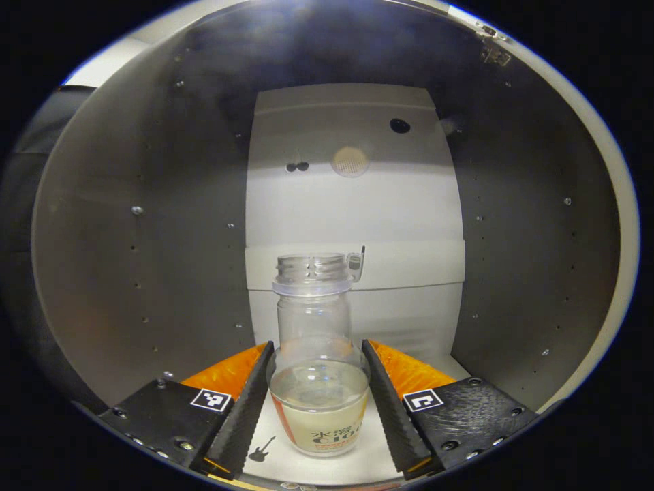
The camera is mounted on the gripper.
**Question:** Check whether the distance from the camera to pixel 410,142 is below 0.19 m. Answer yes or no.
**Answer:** no

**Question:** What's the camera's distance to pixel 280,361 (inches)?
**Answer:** about 4.1 in

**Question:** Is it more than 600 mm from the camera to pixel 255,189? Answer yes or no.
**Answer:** no

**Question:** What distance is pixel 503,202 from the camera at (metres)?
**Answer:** about 0.194 m

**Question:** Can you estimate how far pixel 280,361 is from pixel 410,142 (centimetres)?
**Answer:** about 38.2 cm

